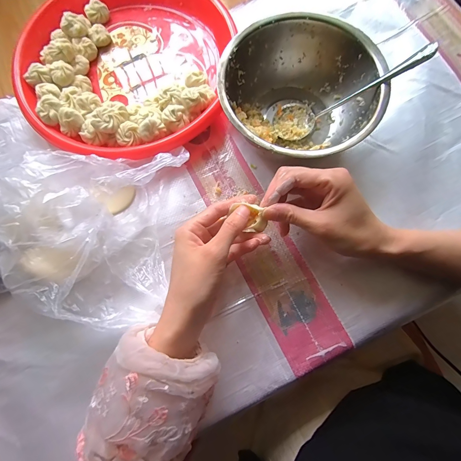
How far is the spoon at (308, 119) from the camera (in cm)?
31.6
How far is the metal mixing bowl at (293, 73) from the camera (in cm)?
32.3
